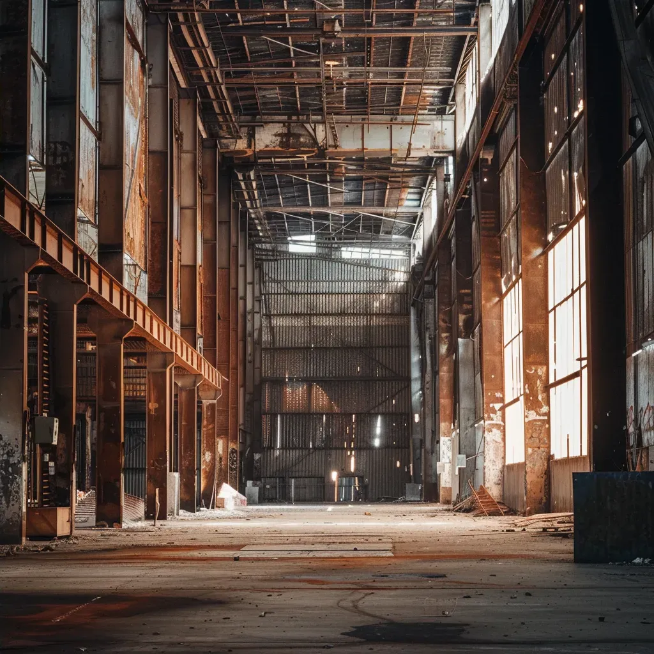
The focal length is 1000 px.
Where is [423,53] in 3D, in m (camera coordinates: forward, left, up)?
(29.70, -2.85, 8.10)

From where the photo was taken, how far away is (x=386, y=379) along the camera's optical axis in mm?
48812

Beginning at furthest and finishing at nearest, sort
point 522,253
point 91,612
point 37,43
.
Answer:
point 522,253
point 37,43
point 91,612

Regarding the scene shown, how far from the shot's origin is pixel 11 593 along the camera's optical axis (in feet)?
26.5

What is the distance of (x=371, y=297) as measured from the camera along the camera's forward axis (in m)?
49.8

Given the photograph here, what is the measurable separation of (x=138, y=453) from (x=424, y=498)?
11840 mm

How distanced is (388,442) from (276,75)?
73.5 feet

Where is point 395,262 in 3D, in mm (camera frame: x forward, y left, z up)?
(50312, -3449, 3224)

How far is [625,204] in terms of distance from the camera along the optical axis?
51.0 feet

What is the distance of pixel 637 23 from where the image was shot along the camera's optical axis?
14.3m

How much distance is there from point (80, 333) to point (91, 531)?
21.3 ft

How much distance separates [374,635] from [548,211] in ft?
54.6

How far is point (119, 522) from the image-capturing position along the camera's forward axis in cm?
1964

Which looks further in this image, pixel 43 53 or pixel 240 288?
pixel 240 288

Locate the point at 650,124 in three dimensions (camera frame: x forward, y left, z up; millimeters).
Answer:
(12641, -4082, 2551)

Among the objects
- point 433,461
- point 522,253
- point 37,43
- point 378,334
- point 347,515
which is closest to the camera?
point 37,43

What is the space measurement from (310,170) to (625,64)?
23.7m

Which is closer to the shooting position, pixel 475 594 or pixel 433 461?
pixel 475 594

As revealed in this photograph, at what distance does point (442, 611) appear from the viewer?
6602 millimetres

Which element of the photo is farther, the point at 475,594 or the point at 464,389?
the point at 464,389

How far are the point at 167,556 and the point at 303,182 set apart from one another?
1143 inches

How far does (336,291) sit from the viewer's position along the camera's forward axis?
164 feet

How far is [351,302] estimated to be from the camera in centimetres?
4975
